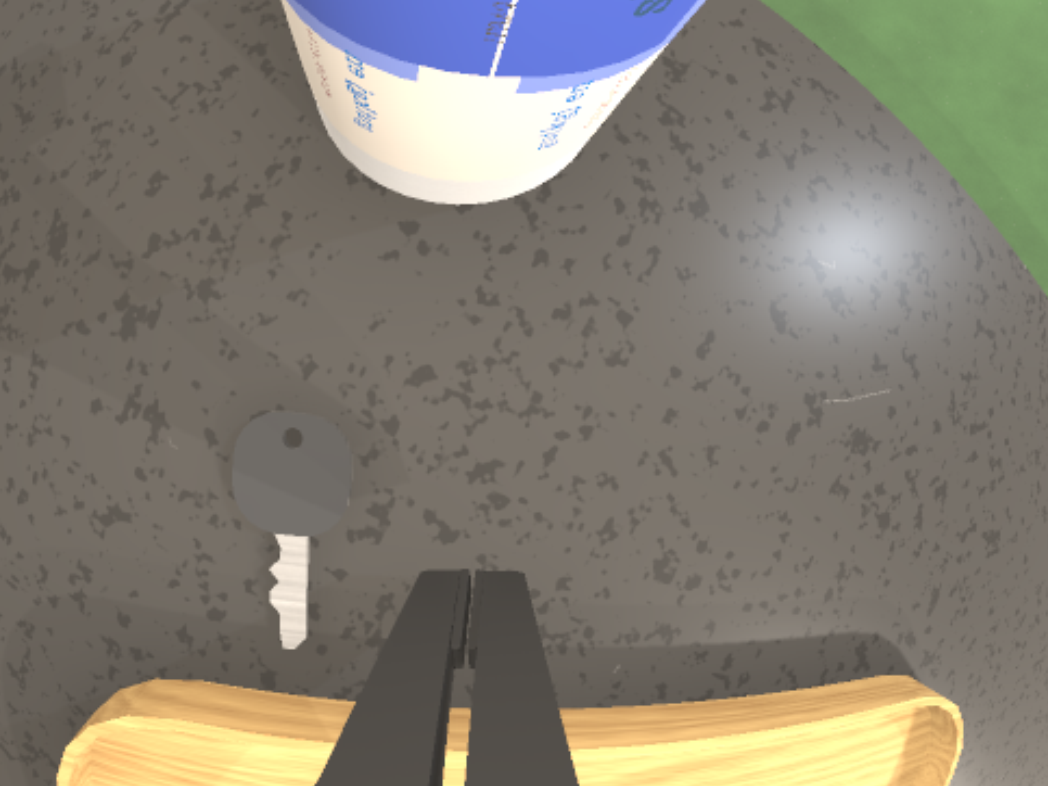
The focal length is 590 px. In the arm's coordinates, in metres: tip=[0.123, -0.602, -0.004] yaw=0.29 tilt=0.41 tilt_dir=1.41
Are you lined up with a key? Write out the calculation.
Key: at (291, 500)
Going straight down, the gripper lands at: (466, 555)
Offset right in the picture ≈ -0.034 m
Offset up in the picture ≈ 0.012 m
Picture right, in the arm's axes = (cos(yaw), sin(yaw)) = (cos(0.29), sin(0.29)) = (0.958, 0.286)
Picture up, in the arm's axes = (-sin(yaw), cos(yaw)) = (-0.286, 0.958)
Move = offset right × picture right + offset up × picture up = -0.034 × (0.958, 0.286) + 0.012 × (-0.286, 0.958) = (-0.036, 0.002) m
Target = tip + move = (0.123, -0.602) + (-0.036, 0.002) = (0.087, -0.600) m
Length of the move = √((-0.036)² + 0.002²) = 0.036 m
Lined up (within 0.02 m)? 0.036 ≥ 0.02, so no
